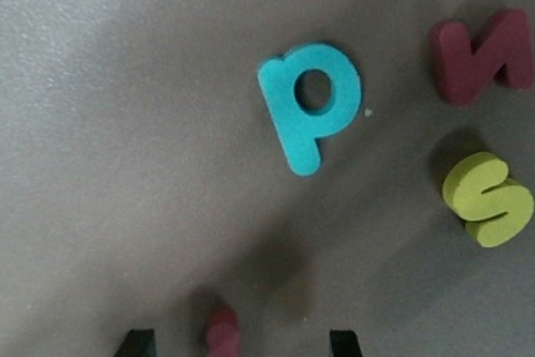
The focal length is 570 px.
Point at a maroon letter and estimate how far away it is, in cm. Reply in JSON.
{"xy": [484, 57], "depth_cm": 14.7}
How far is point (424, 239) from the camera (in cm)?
16.4
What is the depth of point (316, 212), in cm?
15.9
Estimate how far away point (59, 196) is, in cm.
15.1
